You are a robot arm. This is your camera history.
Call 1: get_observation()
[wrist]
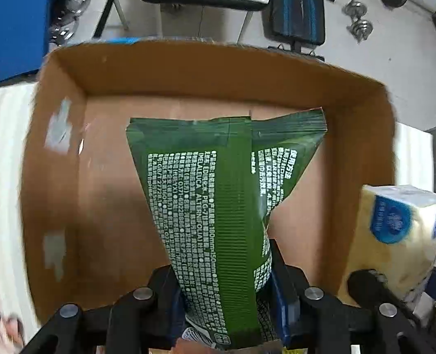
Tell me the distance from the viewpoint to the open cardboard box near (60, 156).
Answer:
roughly 20.4 centimeters
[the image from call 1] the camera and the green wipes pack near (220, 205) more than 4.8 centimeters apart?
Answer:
yes
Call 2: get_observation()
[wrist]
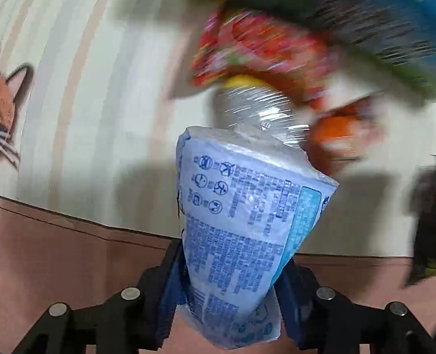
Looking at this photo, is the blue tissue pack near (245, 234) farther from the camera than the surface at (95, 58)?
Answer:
no
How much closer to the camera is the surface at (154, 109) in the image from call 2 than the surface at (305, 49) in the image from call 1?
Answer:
88.5 centimeters
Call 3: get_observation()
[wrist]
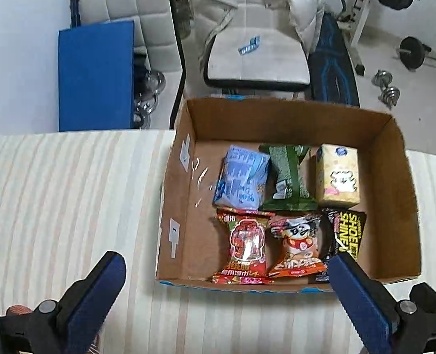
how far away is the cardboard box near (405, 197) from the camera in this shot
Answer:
roughly 27.6 centimeters
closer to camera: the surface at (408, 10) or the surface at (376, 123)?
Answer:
the surface at (376, 123)
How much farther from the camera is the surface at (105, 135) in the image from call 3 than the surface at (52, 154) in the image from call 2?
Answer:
28.8 centimeters
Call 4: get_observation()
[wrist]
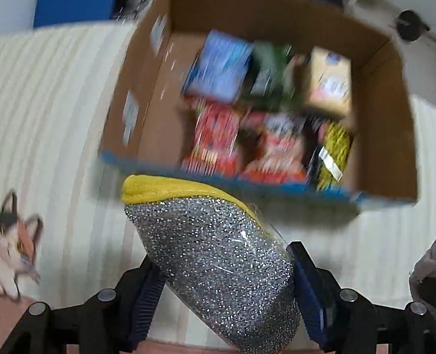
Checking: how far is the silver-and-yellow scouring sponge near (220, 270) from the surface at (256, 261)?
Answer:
roughly 1.4 centimeters
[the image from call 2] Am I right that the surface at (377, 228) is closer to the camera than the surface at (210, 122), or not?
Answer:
no
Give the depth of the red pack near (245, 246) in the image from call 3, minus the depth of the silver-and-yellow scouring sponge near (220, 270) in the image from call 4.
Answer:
22.2 centimeters
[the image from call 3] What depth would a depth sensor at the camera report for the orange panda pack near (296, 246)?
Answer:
roughly 30.3 centimeters
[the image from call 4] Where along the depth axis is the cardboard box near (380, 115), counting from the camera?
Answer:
roughly 28.5 centimeters
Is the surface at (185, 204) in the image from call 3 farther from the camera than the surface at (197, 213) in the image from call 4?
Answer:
yes
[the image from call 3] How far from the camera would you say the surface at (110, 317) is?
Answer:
roughly 31.8 centimeters
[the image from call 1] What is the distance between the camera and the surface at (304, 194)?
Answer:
roughly 28.8 centimeters
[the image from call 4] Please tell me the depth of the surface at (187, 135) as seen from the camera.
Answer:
roughly 30.8 centimeters
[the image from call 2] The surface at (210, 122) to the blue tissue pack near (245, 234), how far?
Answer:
roughly 11.8 centimeters
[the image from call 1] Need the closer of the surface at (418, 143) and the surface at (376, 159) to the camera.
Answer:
the surface at (376, 159)
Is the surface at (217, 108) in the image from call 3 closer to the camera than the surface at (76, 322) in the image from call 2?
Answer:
no
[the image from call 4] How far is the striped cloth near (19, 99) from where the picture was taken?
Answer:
roughly 30.5 centimeters
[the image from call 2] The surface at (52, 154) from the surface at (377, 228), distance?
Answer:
roughly 30.7 centimeters
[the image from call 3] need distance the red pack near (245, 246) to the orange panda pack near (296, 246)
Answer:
roughly 6.6 centimeters
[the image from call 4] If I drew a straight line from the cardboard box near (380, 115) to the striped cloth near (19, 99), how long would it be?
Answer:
roughly 54.8 centimeters
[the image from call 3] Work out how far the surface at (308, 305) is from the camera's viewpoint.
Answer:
roughly 31.3 centimeters
